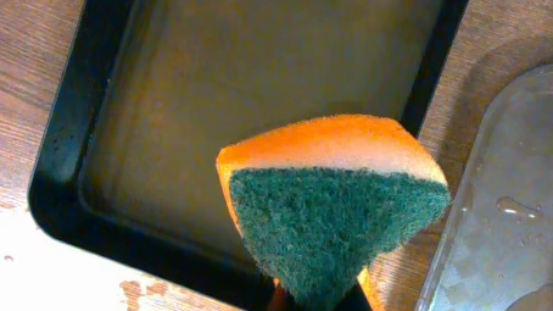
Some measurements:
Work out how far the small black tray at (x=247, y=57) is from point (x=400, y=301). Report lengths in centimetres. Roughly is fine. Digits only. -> 18
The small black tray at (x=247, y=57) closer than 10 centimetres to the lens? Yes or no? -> no
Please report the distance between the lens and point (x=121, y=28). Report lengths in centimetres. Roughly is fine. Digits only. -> 25
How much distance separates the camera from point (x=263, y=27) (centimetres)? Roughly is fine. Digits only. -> 24
